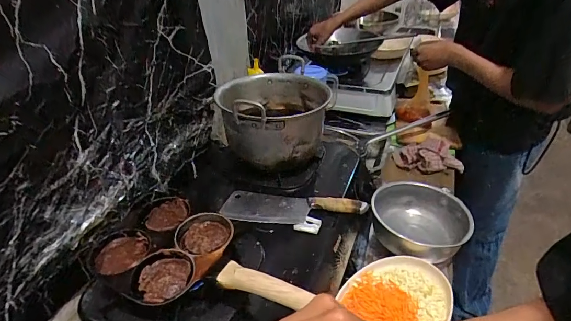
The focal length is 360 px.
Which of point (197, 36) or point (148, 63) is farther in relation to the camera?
point (197, 36)

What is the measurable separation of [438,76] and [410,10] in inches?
27.05

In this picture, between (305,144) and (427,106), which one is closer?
(305,144)

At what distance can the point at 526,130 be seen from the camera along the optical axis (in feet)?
3.470

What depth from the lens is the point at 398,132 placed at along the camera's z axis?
1003mm

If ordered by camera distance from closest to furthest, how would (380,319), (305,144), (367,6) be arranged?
(380,319) → (305,144) → (367,6)

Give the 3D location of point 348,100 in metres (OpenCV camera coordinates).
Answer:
(0.195, -0.187, 1.108)

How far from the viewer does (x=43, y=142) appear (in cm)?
49.4

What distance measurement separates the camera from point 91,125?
563 millimetres

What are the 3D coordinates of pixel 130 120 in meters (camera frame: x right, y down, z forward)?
(-0.273, -0.071, 0.632)

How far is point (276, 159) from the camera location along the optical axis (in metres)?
0.701

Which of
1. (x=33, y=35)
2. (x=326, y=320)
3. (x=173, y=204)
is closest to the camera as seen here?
(x=326, y=320)

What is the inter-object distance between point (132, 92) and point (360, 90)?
2.286 ft

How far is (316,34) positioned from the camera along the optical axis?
1177 mm

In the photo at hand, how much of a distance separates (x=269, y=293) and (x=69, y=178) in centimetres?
35.3

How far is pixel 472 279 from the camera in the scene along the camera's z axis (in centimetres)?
121.3

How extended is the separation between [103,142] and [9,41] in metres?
0.195

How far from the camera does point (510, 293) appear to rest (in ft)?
4.861

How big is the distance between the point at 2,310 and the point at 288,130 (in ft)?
1.632

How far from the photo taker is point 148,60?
2.140 ft

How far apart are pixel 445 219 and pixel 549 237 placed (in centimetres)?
106.8

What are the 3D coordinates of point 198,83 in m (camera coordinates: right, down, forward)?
(-0.186, -0.165, 0.765)

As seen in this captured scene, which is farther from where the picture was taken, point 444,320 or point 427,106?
point 427,106
